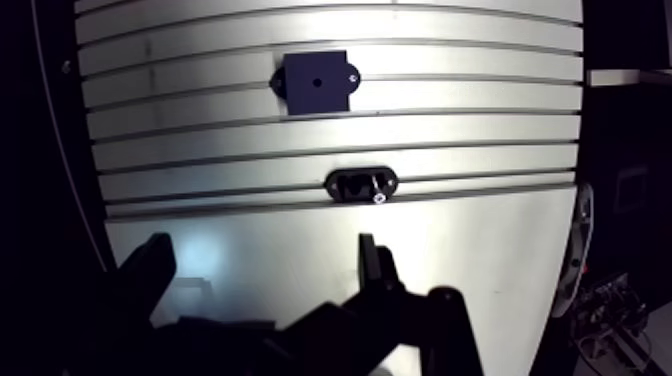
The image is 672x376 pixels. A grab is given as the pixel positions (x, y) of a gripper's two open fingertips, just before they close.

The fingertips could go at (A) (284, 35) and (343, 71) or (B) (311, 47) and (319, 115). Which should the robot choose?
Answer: B

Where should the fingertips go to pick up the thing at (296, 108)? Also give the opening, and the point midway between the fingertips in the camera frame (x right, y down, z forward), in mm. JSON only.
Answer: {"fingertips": [[280, 84], [352, 79]], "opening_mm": 90, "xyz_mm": [-19, -146, 462]}

